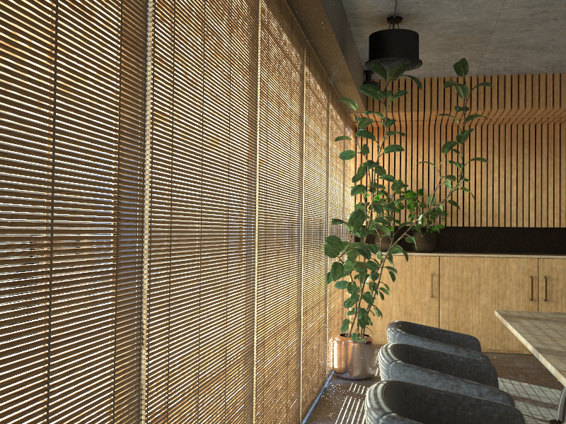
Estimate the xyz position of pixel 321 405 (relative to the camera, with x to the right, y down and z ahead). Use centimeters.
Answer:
(34, 172, 554)

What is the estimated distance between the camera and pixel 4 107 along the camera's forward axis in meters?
1.35

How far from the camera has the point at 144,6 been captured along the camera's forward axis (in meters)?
2.03

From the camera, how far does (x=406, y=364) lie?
2.99 m

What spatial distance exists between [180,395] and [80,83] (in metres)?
1.27

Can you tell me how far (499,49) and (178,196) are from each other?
17.4 feet

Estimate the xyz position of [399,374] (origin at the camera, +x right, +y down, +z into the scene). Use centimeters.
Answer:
(55, 77, 297)

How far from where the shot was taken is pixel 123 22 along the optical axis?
189cm

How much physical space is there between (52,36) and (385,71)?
4409 millimetres

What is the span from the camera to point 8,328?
136 centimetres

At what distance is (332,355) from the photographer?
6.76 metres

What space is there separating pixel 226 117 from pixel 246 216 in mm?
590

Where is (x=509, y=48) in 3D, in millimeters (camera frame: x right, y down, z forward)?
(2382, -1720, 6572)

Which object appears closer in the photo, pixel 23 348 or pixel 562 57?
pixel 23 348

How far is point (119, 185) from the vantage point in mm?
2049

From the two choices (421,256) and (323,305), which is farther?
(421,256)

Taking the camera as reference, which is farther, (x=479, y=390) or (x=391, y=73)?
(x=391, y=73)

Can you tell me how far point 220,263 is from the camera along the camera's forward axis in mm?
2835

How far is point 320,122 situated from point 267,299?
2.47m

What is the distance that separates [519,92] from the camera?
7.62m

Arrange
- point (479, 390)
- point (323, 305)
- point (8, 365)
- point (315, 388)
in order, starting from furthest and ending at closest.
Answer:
1. point (323, 305)
2. point (315, 388)
3. point (479, 390)
4. point (8, 365)

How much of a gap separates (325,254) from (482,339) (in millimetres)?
3203

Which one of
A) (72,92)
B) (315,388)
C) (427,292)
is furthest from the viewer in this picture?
(427,292)
